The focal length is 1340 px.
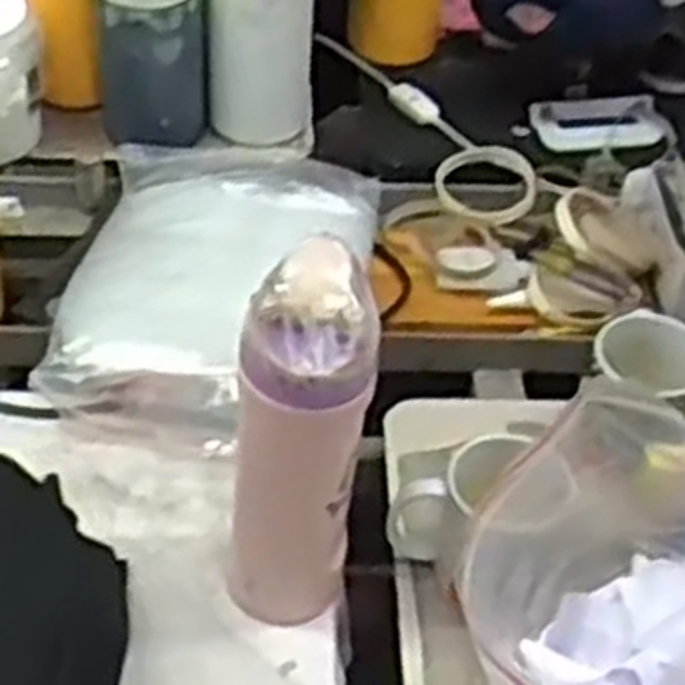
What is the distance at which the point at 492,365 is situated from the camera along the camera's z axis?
44.33 inches

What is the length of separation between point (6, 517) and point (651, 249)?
2.085ft

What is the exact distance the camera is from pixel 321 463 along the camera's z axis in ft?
2.672

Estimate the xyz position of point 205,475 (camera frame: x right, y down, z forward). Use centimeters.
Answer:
(-10.0, 9.7, 96.7)

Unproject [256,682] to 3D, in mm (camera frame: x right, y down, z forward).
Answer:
(-57, 224, 868)

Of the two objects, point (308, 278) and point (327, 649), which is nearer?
point (308, 278)

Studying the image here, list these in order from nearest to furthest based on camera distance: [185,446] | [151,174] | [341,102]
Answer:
[185,446]
[151,174]
[341,102]

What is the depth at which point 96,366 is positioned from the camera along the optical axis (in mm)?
975

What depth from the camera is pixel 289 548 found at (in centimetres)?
84.8

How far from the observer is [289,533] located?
2.762 ft

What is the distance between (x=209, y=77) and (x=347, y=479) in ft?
1.796

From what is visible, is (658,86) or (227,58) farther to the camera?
(658,86)

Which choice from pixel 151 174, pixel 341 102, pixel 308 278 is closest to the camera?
pixel 308 278

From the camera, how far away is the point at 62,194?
47.14 inches

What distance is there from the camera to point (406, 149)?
1274 mm

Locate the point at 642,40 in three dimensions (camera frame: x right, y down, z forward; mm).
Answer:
(286, -287, 1309)

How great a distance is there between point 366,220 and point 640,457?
1.218 ft

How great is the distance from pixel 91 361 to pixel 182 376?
0.068 meters

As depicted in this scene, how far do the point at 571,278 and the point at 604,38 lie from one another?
30.1 cm

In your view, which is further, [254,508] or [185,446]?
[185,446]

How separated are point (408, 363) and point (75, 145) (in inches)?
14.74

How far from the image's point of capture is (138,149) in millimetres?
1182

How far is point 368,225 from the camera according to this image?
3.817 ft
